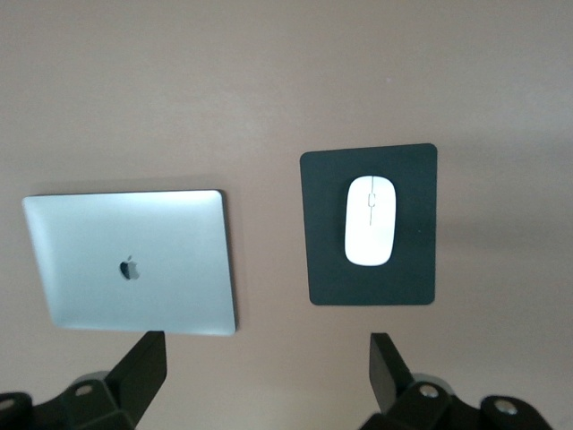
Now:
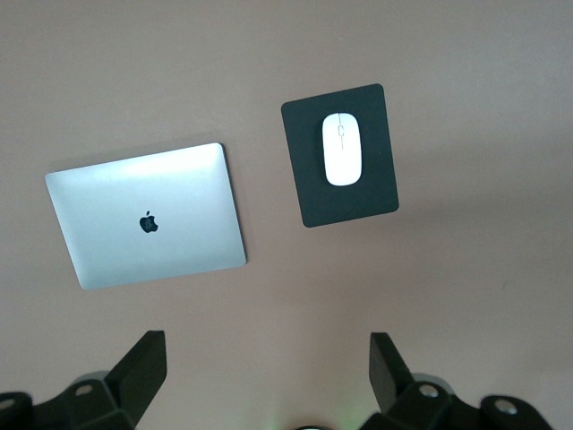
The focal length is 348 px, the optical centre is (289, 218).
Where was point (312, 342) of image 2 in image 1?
out of view
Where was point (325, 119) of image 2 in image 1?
[354, 181]
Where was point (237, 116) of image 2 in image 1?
[245, 161]
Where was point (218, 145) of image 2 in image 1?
[218, 194]
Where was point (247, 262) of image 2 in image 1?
[237, 331]
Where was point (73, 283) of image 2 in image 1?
[45, 317]
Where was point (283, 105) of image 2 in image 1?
[303, 155]
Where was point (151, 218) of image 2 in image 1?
[133, 264]
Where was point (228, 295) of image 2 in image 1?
[212, 362]
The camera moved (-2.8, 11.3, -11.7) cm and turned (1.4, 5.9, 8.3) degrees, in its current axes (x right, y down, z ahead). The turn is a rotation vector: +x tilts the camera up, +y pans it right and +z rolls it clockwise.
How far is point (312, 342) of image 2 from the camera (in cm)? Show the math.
Same point in image 1: out of view, so can't triangulate
Depth ≈ 64.6 cm
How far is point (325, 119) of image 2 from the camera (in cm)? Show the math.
Same point in image 1: (354, 181)
Lens distortion: small
Without the rotation = (354, 181) rotated by (-1.4, -5.9, -8.3) degrees = (312, 184)
Shift in y = 184 - 119 = 65 px
Pixels from centre = 184 - 218 = -34 px
Depth = (focal length · move down - pixels from centre · move ahead) / shift = (348 · 11.3 - (-34) · (-11.7)) / 65 = (3932.4 - 397.8) / 65 = 3534.6 / 65 = 54.4 cm
